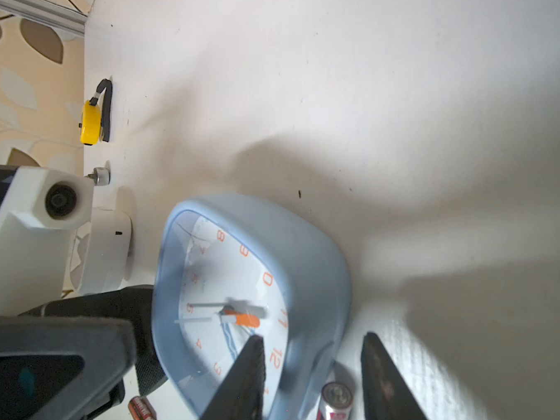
the spot at pixel (223,397) distance from viewpoint (millimeters) = 71
camera range gap the spot at pixel (200,278) over the spot at pixel (317,60) (millimeters) = 49
the spot at pixel (7,153) to the spot at pixel (511,112) depth separation (millimeters) = 534
the spot at pixel (184,305) camera range (millimeters) = 174
lens-to-spot at pixel (505,329) distance (millimeters) = 77
